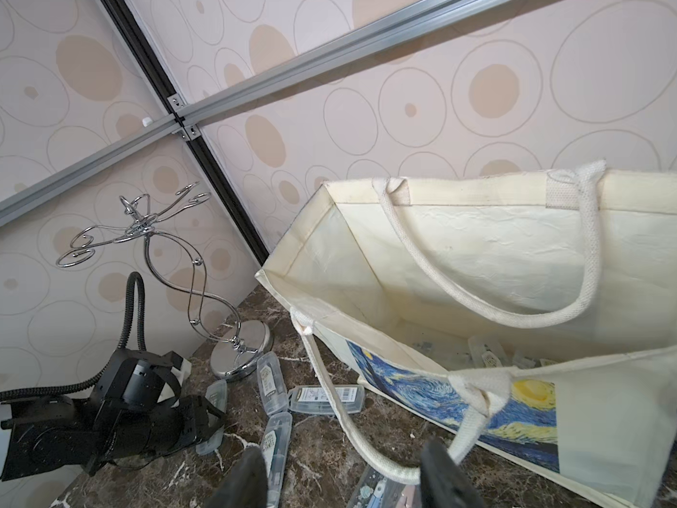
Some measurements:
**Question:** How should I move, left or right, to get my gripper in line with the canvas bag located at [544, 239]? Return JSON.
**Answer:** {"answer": "right"}

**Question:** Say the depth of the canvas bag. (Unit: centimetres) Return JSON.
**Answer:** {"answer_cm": 29.7}

